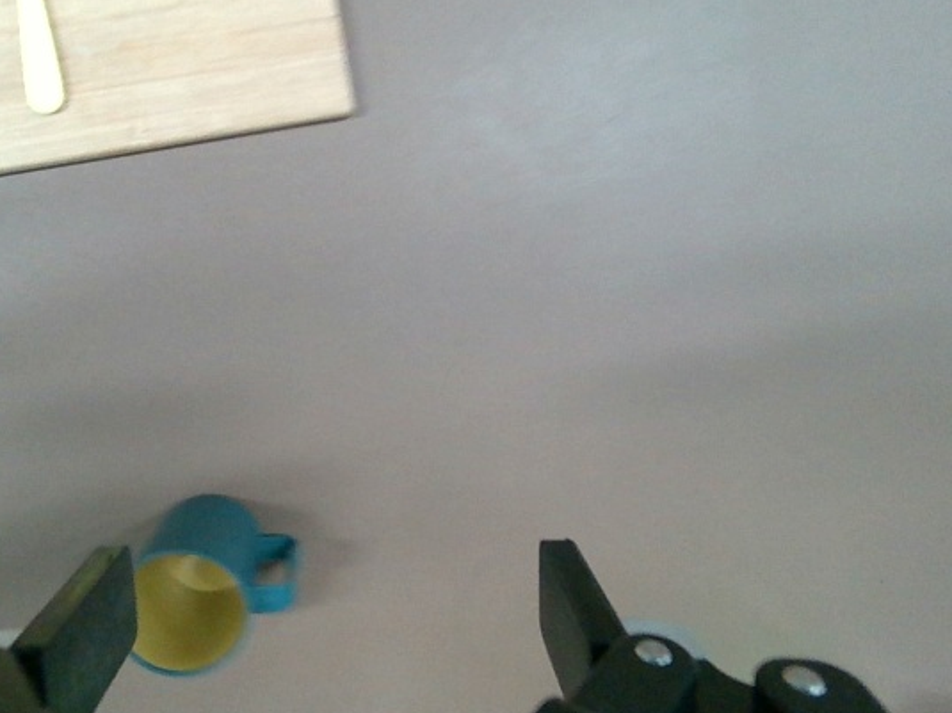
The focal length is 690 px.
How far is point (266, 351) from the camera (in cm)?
49.4
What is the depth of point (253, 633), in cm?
51.2
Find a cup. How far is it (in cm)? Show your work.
Pixel: (198, 596)
Edge pixels: (212, 665), (218, 495)
Size in pixels = √((218 − 212)² + (665 − 495)²) = 170 px
True size ≈ 11.3 cm
Depth = focal length × true size / size in pixels = 690 × 11.3 / 170 = 45.9 cm
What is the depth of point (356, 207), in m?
0.488
